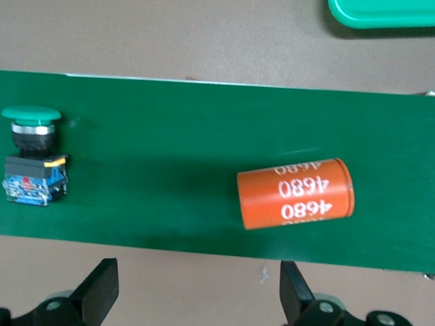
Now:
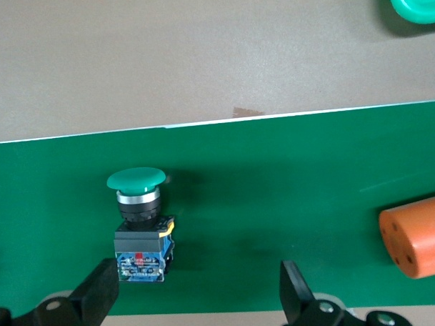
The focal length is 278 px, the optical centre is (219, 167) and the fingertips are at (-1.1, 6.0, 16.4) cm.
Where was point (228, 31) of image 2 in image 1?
[189, 5]
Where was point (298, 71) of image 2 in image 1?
[246, 53]
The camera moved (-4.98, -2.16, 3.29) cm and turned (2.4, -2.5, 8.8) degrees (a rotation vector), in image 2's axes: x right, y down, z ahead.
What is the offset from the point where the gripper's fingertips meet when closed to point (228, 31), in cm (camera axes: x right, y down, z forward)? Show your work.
In image 1: (189, 5)
Lens distortion: small
Without the rotation = (189, 5) rotated by (-2.4, 2.5, -8.8) degrees = (179, 26)
Disparity in x = 179 − 228 = -49 px
Pixels from centre = 179 − 219 = -40 px
Depth = (focal length × move right − pixels from centre × move ahead) / disparity = (278 × (-4.98) − (-40) × 3.29) / (-49) = (-1384.44 − (-131.6)) / (-49) = -1252.84 / (-49) = 25.6 cm
Right of the camera = (x − centre x) × depth / focal length = (228 − 219) × 25.6 / 278 = 0.8 cm
Down from the camera = (y − centre y) × depth / focal length = (31 − 167) × 25.6 / 278 = -12.5 cm
From the fingertips = (right, down, depth) − fingertips = (0.8, -12.5, 25.6) − (-1.1, 6.0, 16.4) = (1.9, -18.5, 9.2) cm
Between the fingers? no
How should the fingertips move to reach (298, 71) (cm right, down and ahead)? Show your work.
In image 1: (246, 53)
Lens distortion: small
Without the rotation = (246, 53) rotated by (-2.4, 2.5, -8.8) degrees = (241, 62)
Disparity in x = 241 − 298 = -57 px
Pixels from centre = 241 − 219 = 22 px
Depth = (focal length × move right − pixels from centre × move ahead) / disparity = (278 × (-4.98) − 22 × 3.29) / (-57) = (-1384.44 − 72.38) / (-57) = -1456.82 / (-57) = 25.6 cm
Right of the camera = (x − centre x) × depth / focal length = (298 − 219) × 25.6 / 278 = 7.3 cm
Down from the camera = (y − centre y) × depth / focal length = (71 − 167) × 25.6 / 278 = -8.8 cm
From the fingertips = (right, down, depth) − fingertips = (7.3, -8.8, 25.6) − (-1.1, 6.0, 16.4) = (8.4, -14.8, 9.2) cm
Between the fingers? no
